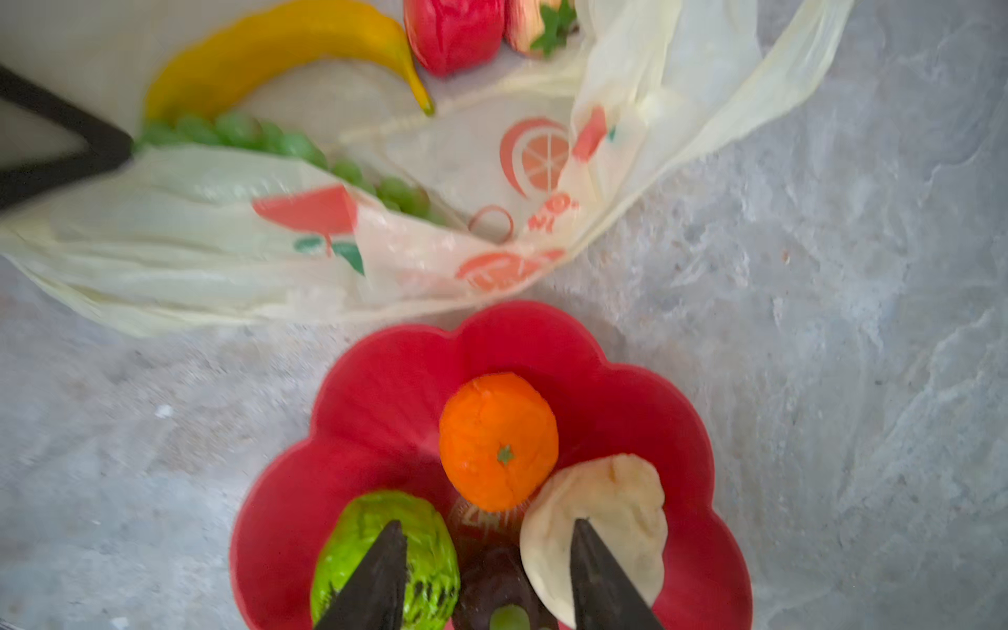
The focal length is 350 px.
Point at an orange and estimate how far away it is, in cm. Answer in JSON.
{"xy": [499, 441], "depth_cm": 17.6}
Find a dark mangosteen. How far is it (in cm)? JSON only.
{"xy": [491, 578], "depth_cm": 18.1}
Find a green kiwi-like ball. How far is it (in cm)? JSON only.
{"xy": [349, 550], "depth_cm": 15.3}
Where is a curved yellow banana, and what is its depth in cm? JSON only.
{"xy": [273, 49], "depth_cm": 25.1}
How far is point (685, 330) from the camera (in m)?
0.255
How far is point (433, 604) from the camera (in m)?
0.157
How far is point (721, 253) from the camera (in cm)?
26.7
